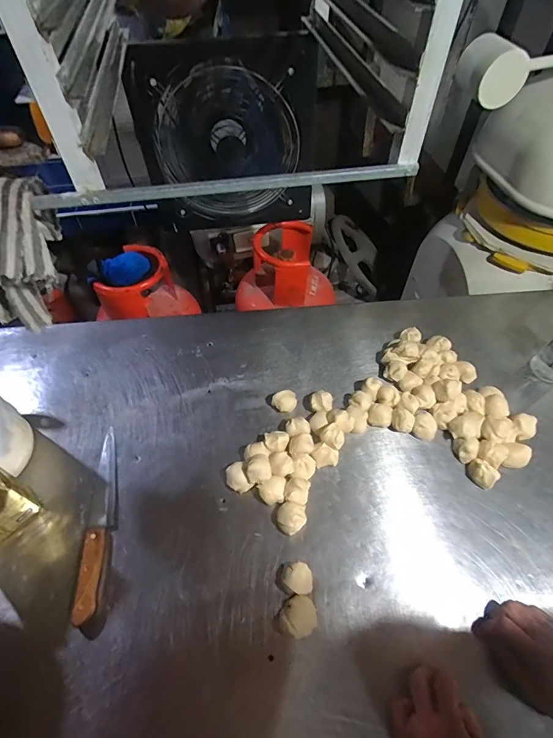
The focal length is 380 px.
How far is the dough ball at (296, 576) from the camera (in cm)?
55.9
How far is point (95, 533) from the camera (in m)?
0.618
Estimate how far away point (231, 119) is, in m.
0.751
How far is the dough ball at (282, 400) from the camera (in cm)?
73.0
